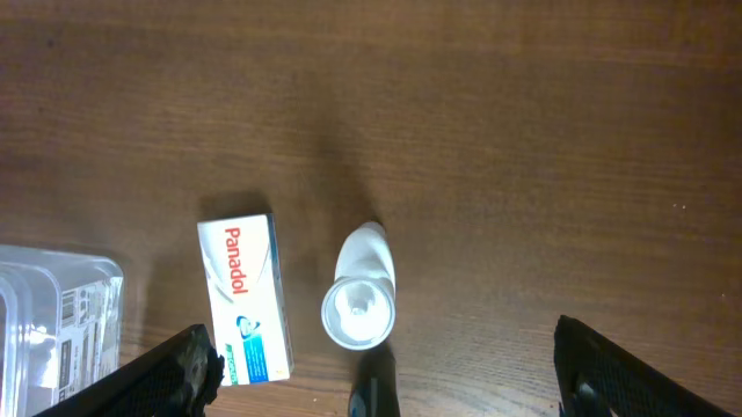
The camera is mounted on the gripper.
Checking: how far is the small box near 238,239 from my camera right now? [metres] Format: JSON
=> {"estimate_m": 0.268}
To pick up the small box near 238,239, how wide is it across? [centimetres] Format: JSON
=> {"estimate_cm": 5.0}
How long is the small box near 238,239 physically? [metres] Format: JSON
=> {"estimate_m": 0.120}
